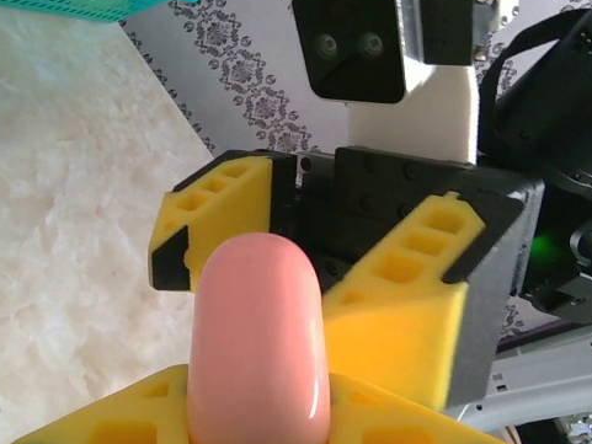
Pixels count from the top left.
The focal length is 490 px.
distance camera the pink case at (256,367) 6.5 centimeters.
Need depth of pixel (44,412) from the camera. 28.8 centimeters.
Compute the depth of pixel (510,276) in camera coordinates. 13.5 centimeters.
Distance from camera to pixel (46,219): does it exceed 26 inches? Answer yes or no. No.
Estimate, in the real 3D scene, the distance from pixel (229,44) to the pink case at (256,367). 64.3 centimeters.
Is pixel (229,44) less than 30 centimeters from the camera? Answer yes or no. No.
